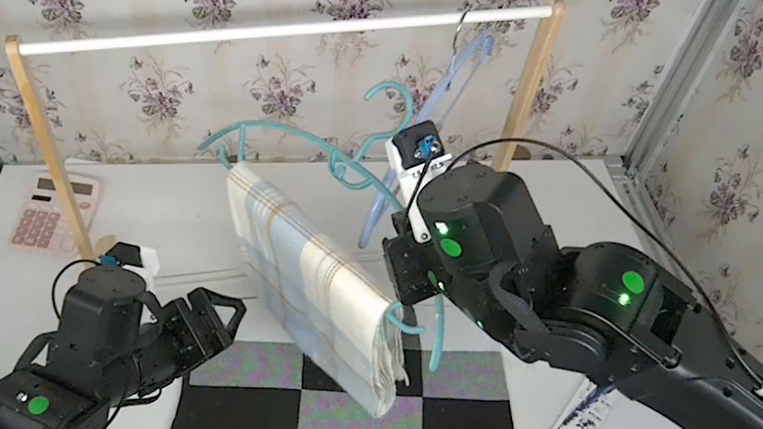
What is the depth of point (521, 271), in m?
0.434
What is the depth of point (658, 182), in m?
1.227
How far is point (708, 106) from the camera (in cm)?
109.1
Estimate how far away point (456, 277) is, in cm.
47.2
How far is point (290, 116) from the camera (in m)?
1.214
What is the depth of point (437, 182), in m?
0.472
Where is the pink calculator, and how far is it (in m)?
(42, 224), 1.117 m
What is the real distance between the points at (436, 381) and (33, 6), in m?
0.826
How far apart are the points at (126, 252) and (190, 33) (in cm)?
24.3
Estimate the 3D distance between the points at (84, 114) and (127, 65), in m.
0.131
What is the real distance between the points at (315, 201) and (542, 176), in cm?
65.5
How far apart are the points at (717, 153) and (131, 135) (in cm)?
97.4
